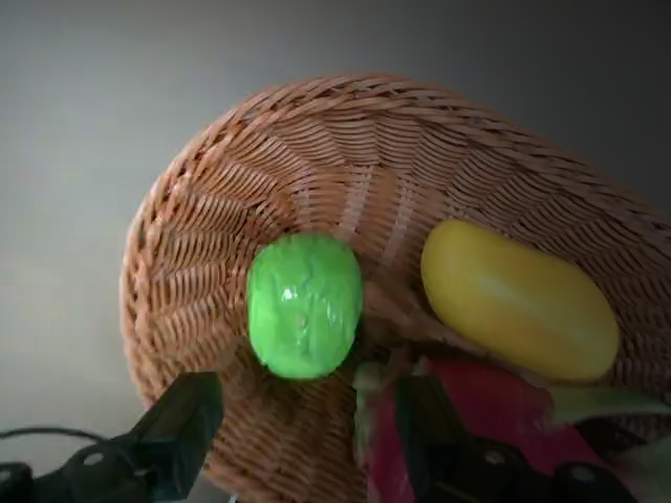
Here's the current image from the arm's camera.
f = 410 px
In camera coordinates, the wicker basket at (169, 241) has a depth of 0.216 m.
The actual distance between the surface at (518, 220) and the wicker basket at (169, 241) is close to 0.198 m.
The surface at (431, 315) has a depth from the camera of 0.257 m.
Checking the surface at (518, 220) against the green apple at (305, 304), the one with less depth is the green apple at (305, 304).
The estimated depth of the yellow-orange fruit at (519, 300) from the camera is 0.205 m.
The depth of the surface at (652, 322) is 0.236 m.
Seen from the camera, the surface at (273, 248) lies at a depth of 0.208 m.
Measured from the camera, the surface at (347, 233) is 0.259 m away.
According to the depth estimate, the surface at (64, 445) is 0.292 m from the camera.
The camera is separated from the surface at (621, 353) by 0.257 m.
